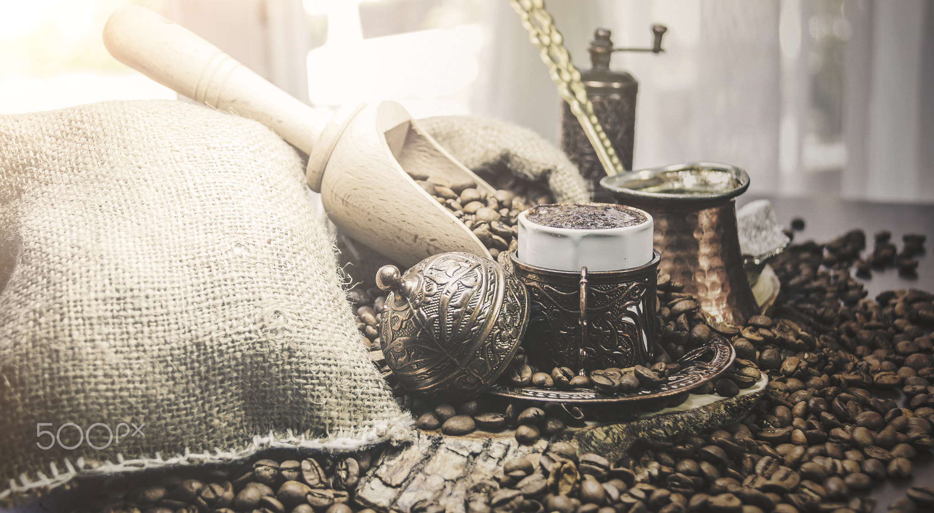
Between the point at [878, 155] and the wooden scoop bowl, the lens is nearest to the wooden scoop bowl.
The range from the camera to the embossed metal dome lid is 33.8 centimetres.
The z-distance from the camera to the antique coffee grinder is 51.5 centimetres.
